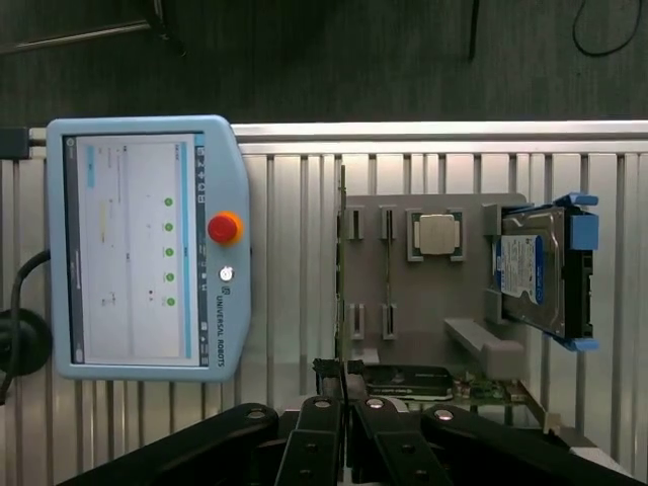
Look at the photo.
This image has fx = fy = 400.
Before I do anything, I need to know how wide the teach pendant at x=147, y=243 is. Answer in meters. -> 0.231 m
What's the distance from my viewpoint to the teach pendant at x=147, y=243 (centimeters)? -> 44.8 cm
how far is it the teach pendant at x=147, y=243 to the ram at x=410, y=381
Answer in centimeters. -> 32.1 cm
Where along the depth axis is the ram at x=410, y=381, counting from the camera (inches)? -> 15.6 in
